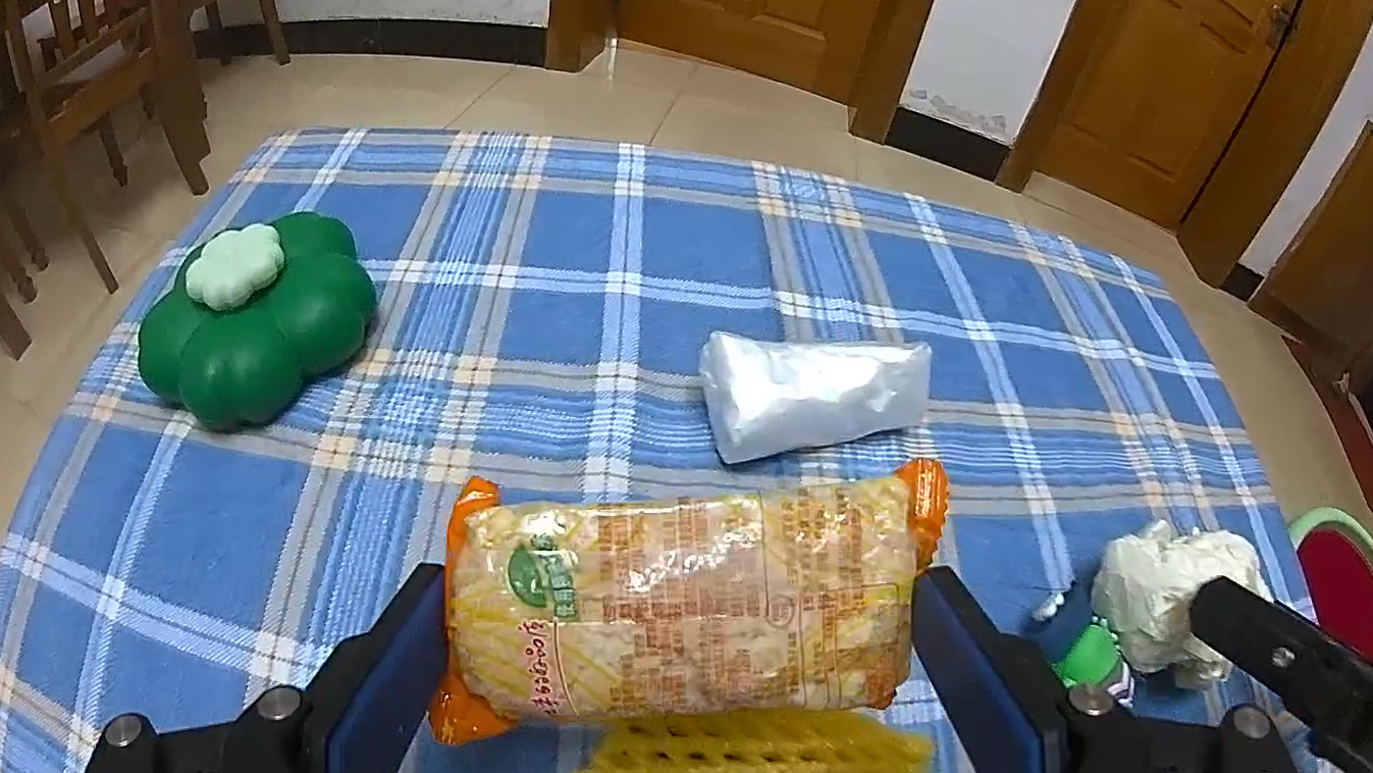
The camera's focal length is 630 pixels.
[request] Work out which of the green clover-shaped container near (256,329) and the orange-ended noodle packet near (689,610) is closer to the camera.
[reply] The orange-ended noodle packet.
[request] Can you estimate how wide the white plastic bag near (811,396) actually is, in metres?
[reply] About 0.032 metres.
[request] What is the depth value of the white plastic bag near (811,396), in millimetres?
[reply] About 182 millimetres.
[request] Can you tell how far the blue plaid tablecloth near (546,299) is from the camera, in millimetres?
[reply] About 225 millimetres.
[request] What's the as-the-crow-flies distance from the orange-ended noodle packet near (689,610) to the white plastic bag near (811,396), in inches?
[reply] About 3.7 inches.
